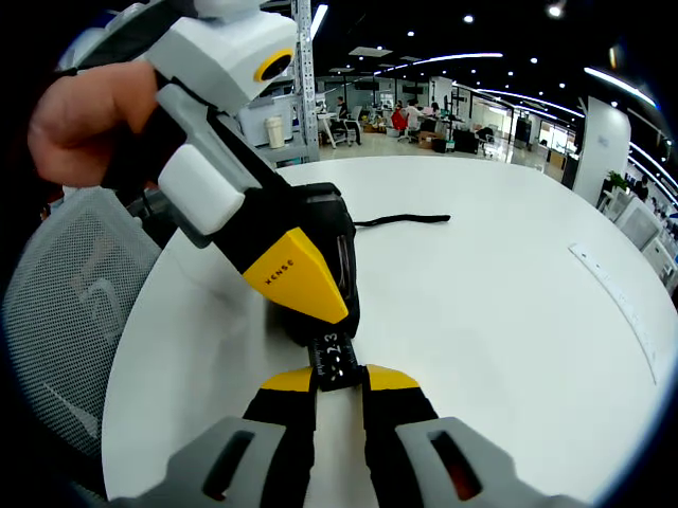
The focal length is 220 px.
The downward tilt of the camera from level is 38°.
